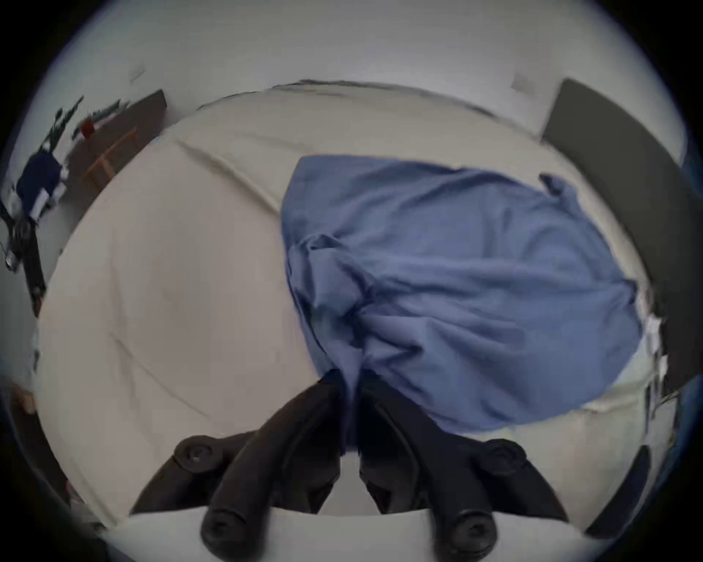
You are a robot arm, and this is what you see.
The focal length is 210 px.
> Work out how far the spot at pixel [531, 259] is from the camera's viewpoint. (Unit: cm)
16 centimeters
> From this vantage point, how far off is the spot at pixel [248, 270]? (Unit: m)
0.15 meters
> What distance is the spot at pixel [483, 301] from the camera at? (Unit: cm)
14 centimeters
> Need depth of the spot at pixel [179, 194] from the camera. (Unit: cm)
20 centimeters
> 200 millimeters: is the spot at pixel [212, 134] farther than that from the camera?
Yep
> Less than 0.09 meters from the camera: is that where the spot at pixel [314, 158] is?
Nope
